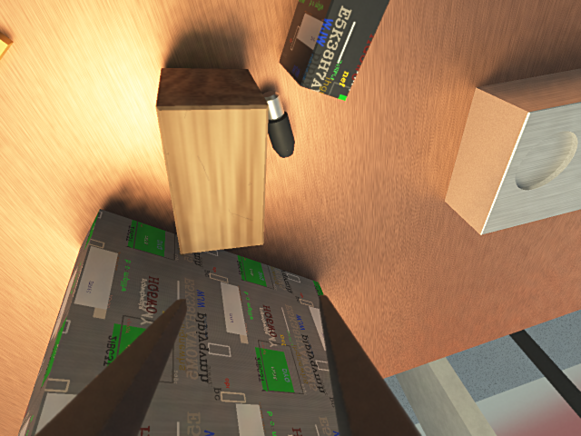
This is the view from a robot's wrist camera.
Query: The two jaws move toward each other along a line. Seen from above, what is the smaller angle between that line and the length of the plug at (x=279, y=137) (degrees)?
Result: 76°
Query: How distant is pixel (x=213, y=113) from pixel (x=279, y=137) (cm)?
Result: 7 cm
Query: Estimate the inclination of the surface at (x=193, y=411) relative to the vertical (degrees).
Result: 0°
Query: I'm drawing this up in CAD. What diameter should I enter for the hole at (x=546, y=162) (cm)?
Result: 4 cm
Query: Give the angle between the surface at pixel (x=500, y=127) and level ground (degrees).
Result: 90°
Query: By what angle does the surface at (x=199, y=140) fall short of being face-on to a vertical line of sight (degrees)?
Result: 0°
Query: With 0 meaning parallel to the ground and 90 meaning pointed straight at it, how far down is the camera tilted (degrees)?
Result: 49°
